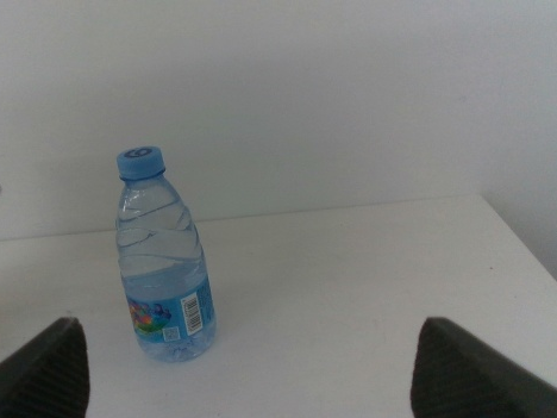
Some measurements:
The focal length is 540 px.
[INFO] the bottle at (163, 263) left-right relation to gripper: Left
